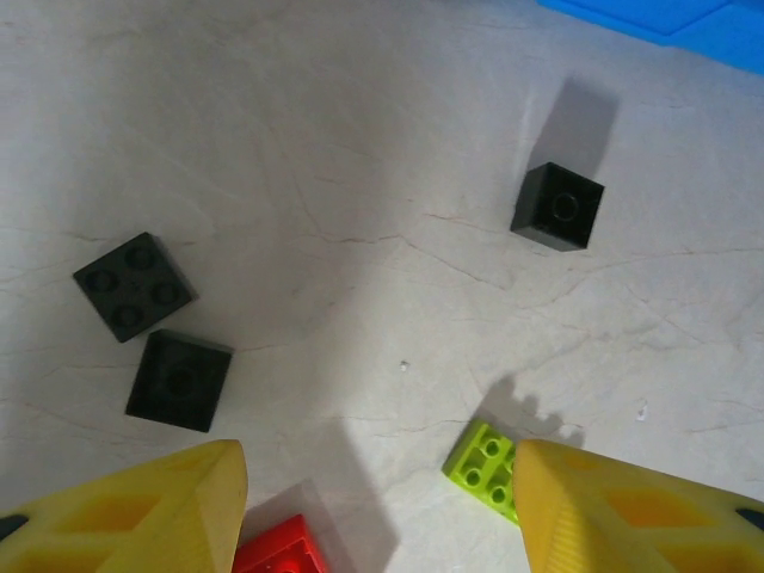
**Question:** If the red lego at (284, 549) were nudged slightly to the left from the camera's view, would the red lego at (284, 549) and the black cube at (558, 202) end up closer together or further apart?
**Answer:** further apart

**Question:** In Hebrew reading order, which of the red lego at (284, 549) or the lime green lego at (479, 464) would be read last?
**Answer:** the red lego

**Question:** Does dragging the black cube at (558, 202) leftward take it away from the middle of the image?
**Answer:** no

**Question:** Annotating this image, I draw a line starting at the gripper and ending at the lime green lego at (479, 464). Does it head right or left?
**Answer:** right

